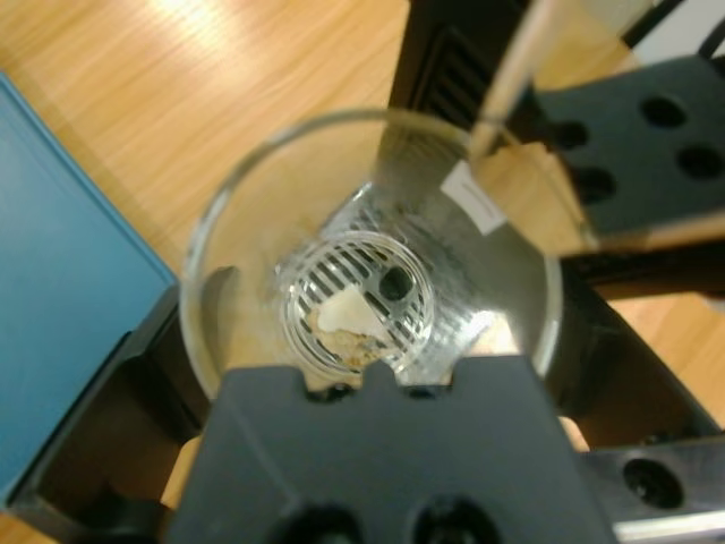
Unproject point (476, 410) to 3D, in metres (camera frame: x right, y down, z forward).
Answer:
(0.015, 0.017, 0.049)

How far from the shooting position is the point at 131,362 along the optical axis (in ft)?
0.23

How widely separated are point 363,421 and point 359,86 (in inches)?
7.40

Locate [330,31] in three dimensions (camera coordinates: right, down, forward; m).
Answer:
(-0.022, -0.145, 0.184)

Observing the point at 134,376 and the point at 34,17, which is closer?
the point at 134,376

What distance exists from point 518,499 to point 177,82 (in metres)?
0.22

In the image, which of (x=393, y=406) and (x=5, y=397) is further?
(x=5, y=397)

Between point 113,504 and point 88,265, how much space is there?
13.8 centimetres

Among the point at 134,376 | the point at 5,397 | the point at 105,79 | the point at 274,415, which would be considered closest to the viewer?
the point at 274,415

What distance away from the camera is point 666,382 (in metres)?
0.06

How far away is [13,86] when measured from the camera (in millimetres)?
152

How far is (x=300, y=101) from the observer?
0.583 feet

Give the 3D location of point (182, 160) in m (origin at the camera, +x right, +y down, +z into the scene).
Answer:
(-0.093, -0.066, 0.167)

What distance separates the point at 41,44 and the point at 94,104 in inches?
1.89

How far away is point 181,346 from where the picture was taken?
8.1 centimetres

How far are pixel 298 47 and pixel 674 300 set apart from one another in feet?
0.84

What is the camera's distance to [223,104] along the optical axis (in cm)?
17.2

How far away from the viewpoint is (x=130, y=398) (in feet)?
0.23

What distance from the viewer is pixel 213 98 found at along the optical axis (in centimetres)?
17.2

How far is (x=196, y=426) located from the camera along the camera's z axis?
8.6cm

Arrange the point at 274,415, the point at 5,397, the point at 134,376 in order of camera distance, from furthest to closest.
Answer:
1. the point at 5,397
2. the point at 134,376
3. the point at 274,415

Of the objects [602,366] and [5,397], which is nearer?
[602,366]

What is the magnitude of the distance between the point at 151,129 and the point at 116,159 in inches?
0.87
